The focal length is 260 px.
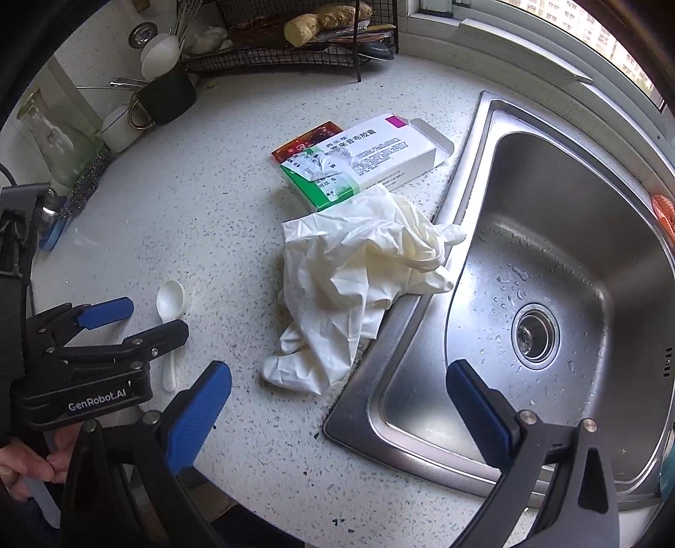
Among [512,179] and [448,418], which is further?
[512,179]

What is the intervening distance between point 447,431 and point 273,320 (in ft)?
0.43

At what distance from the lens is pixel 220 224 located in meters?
0.19

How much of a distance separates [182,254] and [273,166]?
4.38 inches

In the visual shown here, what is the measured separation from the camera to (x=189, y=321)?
17.0cm

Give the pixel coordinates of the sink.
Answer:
(570, 261)

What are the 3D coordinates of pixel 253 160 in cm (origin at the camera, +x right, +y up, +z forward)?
(-8.0, 12.1, 21.2)

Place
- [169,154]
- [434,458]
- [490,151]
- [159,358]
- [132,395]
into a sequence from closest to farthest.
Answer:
[132,395] → [434,458] → [159,358] → [490,151] → [169,154]

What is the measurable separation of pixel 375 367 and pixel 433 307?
0.05 meters

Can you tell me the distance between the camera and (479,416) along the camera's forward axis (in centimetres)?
7.4

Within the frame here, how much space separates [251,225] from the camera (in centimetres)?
18.8

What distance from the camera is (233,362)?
157 millimetres

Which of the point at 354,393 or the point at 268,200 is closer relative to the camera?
the point at 354,393

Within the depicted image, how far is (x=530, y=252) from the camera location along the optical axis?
1.127 feet

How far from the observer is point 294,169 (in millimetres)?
171

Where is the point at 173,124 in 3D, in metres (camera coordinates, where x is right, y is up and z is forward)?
(-0.247, 0.246, 0.267)

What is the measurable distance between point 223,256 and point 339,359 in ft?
0.39

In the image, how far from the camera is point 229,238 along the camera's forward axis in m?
0.19
